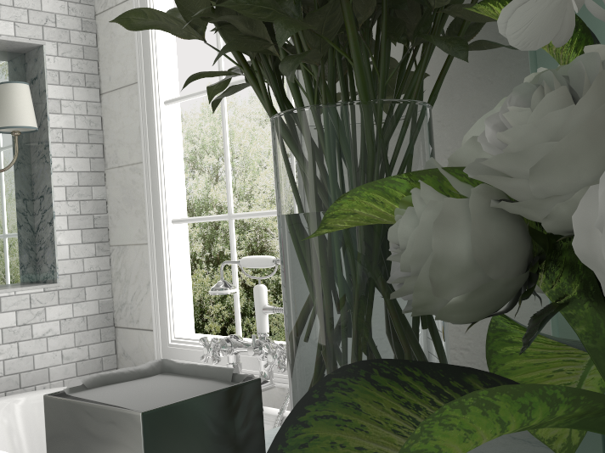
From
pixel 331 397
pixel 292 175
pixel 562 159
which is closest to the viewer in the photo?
pixel 562 159

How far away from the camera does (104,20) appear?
11.5ft

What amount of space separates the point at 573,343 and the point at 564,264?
123 millimetres

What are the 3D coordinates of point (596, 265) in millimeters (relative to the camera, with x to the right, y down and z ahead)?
(111, 15, 288)

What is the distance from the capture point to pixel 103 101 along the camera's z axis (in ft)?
11.7

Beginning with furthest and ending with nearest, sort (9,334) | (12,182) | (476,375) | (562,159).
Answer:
(12,182) → (9,334) → (476,375) → (562,159)

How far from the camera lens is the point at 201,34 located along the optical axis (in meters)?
0.60

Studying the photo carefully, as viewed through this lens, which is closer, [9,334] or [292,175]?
[292,175]

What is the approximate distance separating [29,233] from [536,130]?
345 centimetres

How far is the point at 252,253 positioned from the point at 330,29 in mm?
10062

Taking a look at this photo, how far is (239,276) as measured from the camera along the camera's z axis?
35.4 feet

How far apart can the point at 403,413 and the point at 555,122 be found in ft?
0.51

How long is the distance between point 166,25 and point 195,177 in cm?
1089

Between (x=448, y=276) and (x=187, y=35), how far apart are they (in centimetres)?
35

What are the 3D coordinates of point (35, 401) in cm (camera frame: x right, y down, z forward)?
(-105, 69, 298)

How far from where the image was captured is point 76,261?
3453 mm

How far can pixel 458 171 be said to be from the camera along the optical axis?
39 cm

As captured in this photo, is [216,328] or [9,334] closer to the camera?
[9,334]

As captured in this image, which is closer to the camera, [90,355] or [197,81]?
[90,355]

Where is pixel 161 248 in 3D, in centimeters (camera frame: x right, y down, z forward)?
(-61, 10, 327)

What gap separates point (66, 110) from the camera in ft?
11.3

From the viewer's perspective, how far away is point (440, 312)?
37 centimetres

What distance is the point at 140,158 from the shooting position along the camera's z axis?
3361 millimetres
